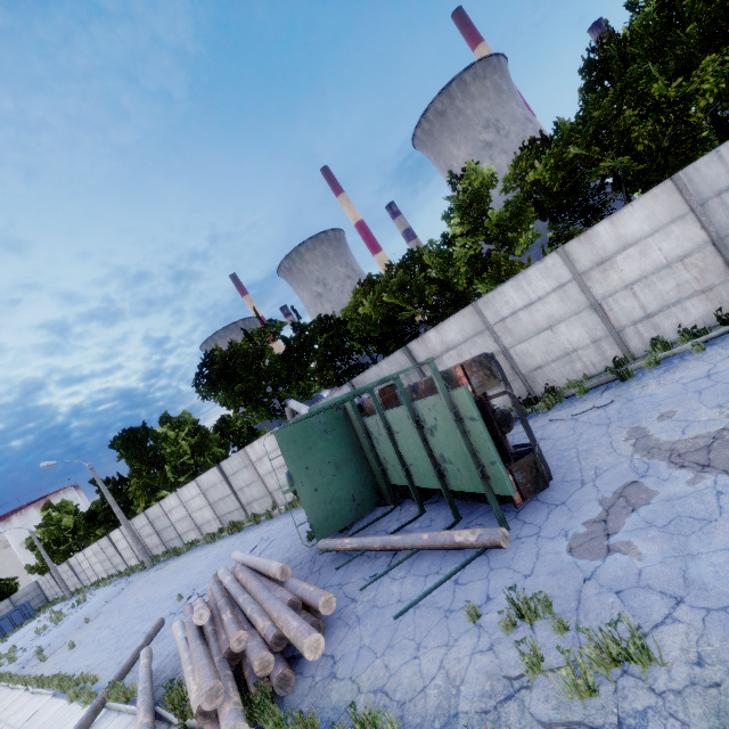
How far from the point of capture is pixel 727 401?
6227 millimetres

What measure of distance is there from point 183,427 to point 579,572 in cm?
2678

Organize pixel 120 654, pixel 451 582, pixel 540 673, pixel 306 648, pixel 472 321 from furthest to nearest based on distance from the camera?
pixel 120 654, pixel 472 321, pixel 451 582, pixel 306 648, pixel 540 673

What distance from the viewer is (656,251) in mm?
9219

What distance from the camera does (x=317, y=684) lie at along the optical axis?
5742 mm

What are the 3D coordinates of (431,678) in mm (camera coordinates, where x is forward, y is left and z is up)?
(4648, -850, -4002)

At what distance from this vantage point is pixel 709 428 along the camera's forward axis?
587cm

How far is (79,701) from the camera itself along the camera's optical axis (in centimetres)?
1093

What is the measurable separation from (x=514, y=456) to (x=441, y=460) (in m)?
1.48

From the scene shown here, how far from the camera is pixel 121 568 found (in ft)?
110

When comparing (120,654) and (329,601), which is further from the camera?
(120,654)

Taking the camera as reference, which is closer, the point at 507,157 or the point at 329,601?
the point at 329,601

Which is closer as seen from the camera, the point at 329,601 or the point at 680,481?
the point at 680,481

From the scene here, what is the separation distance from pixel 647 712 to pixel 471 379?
15.3ft

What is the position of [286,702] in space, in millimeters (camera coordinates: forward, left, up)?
(5770, 1235, -5346)

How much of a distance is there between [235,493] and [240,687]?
1544 centimetres

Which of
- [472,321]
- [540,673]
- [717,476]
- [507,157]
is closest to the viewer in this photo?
[540,673]

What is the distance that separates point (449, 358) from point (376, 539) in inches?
263

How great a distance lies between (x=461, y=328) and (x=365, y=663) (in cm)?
932

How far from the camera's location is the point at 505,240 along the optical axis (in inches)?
475

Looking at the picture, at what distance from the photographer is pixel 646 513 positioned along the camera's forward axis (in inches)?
199

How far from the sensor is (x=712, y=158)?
27.8 ft

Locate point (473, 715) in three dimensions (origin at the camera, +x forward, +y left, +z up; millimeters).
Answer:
(3926, -1172, -3785)
